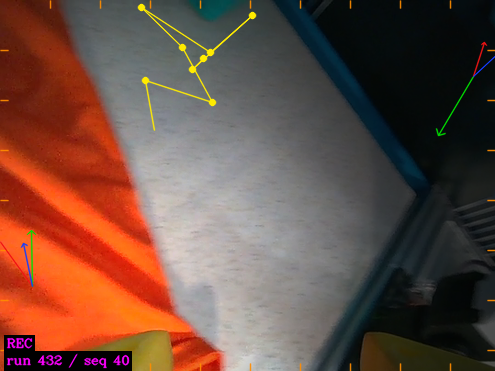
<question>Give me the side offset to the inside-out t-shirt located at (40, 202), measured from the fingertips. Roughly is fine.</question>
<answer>18 centimeters left.</answer>
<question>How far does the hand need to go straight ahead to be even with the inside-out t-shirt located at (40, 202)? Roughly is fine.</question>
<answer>18 centimeters.</answer>
